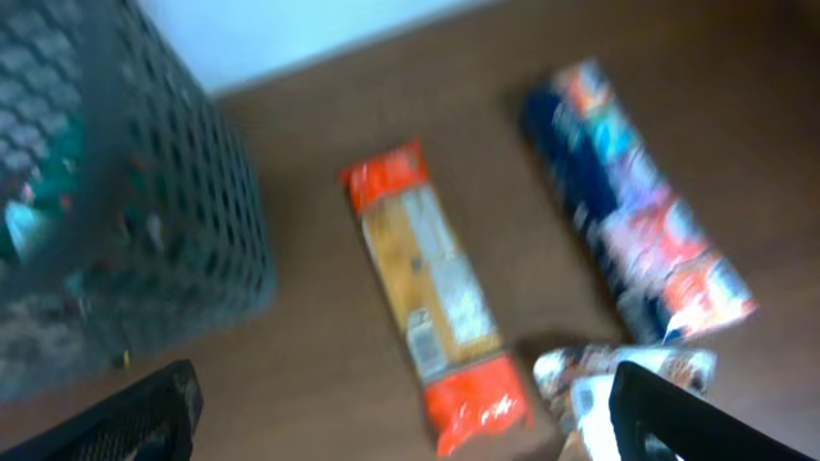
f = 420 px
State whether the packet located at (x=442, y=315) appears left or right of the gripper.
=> right
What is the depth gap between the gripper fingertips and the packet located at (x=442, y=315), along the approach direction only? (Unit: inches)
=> 9.6 inches
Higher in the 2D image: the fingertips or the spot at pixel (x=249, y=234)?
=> the spot at pixel (x=249, y=234)
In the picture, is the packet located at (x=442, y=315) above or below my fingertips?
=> above
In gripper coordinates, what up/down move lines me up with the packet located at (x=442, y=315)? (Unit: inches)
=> down 6.3 inches
